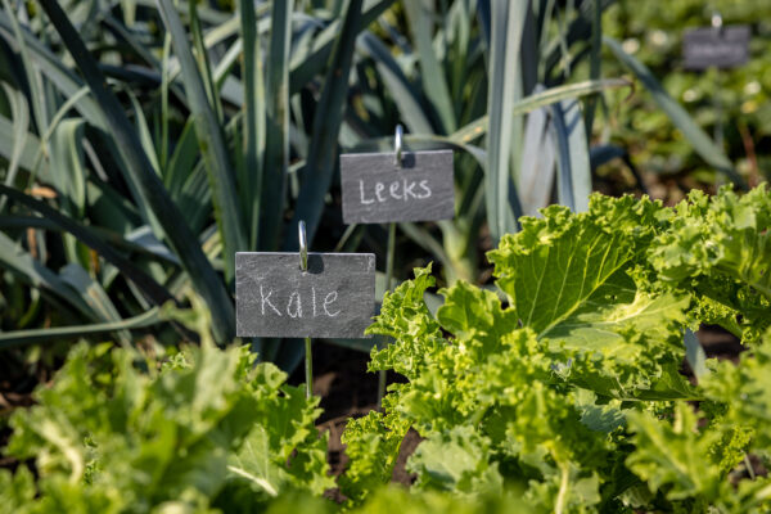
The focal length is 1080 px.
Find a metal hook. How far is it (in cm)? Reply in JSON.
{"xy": [302, 246], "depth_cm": 75.3}
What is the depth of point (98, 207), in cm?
114.4
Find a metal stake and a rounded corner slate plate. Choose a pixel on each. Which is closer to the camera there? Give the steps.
Metal stake: pixel (391, 246), depth: about 94.8 cm
Rounded corner slate plate: pixel (303, 294), depth: about 77.2 cm
Comparison: 77.2 < 94.8
Closer to the camera: rounded corner slate plate
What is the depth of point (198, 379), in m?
0.553
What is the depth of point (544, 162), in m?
1.170
